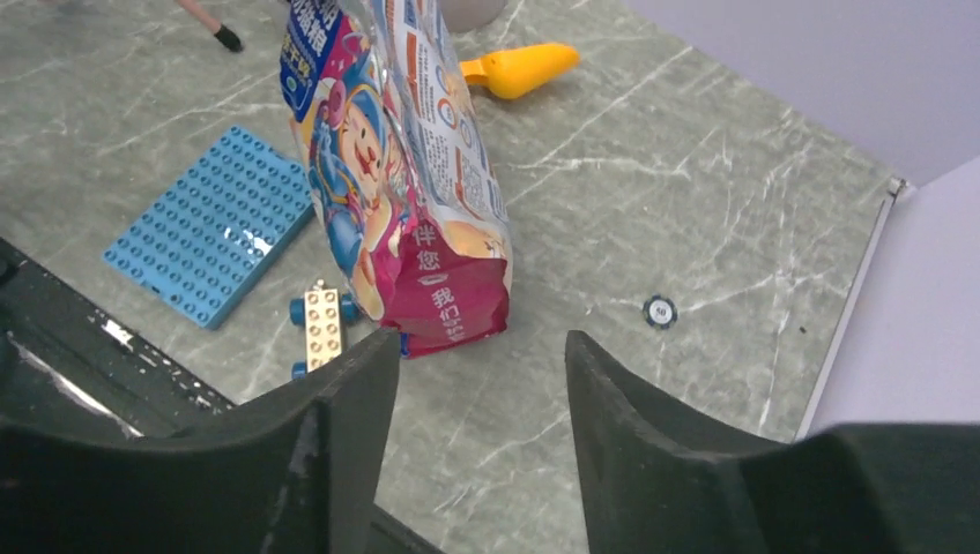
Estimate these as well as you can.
Give the 3D distance separating the bag near (402,181) and the blue baseplate near (215,230).
29.2 cm

Report the depth value at the yellow scoop.
58.5 cm

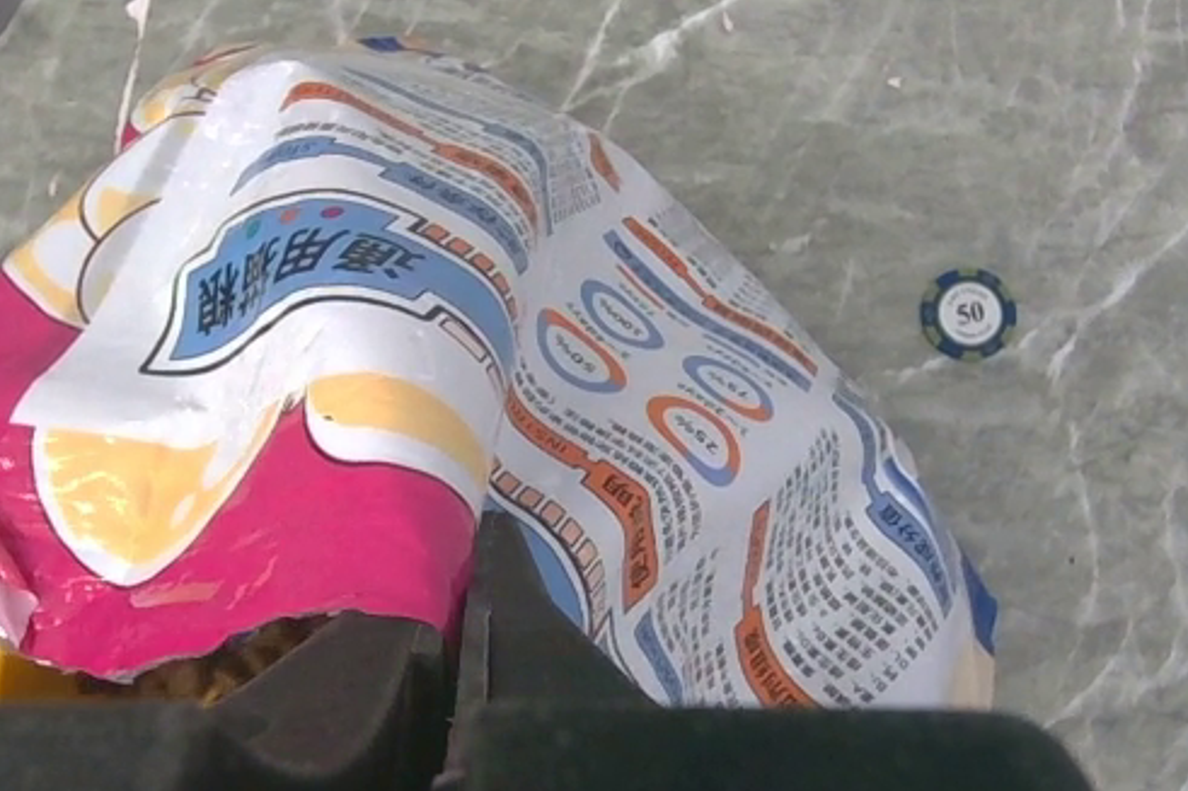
Report the depth value at the poker chip.
44.6 cm

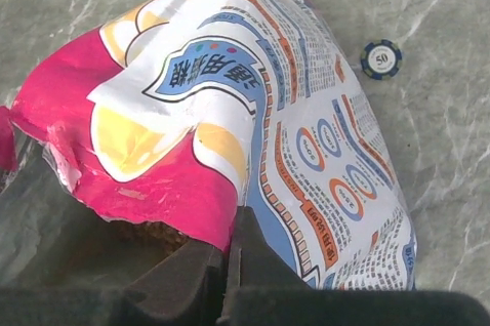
Report the depth value at the poker chip near (381,55).
44.3 cm

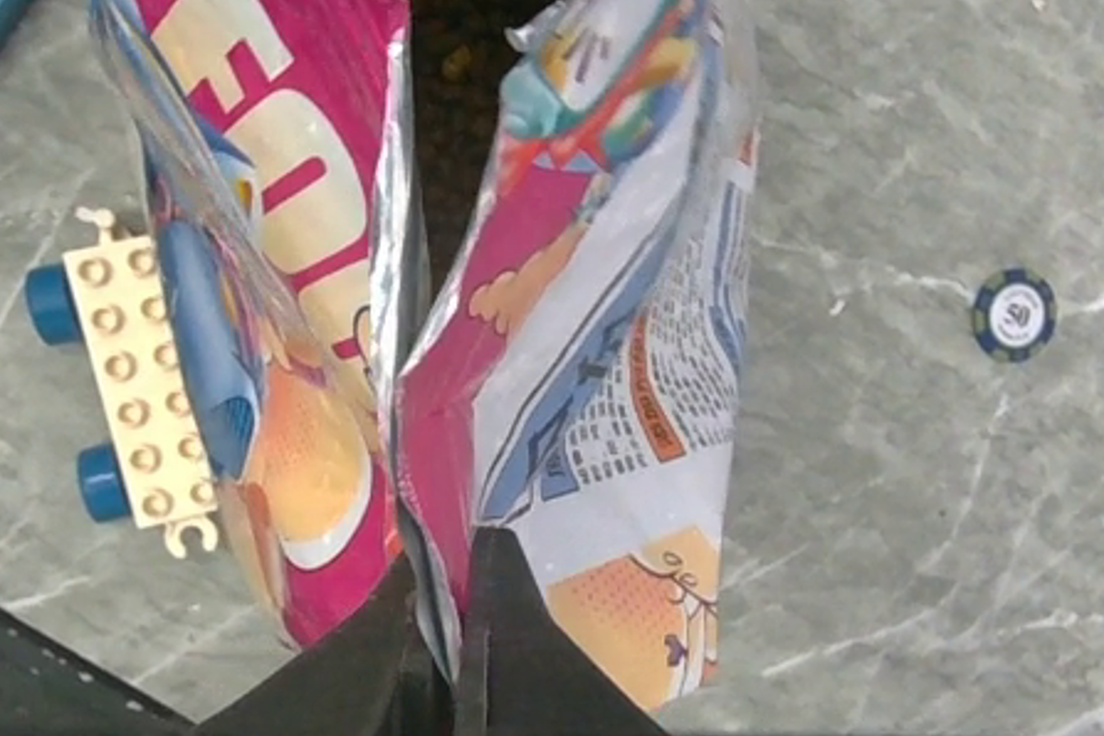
Report the depth value at the poker chip.
45.5 cm

